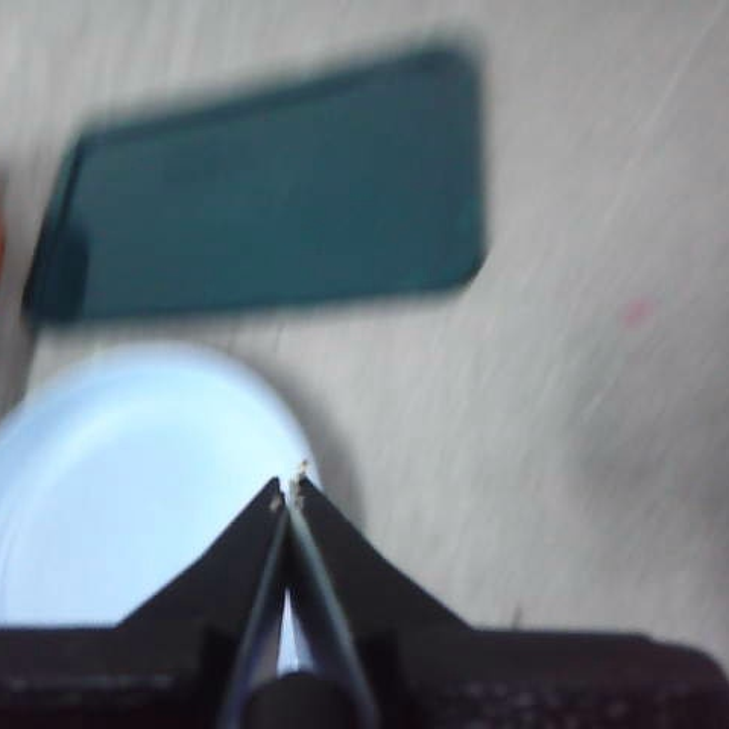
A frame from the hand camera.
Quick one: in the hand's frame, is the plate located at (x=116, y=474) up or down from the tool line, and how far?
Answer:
It's 105 mm down in the gripper's frame.
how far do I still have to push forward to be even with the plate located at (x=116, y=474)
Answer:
196 mm more.
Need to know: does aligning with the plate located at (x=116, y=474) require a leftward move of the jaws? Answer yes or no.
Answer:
Yes.
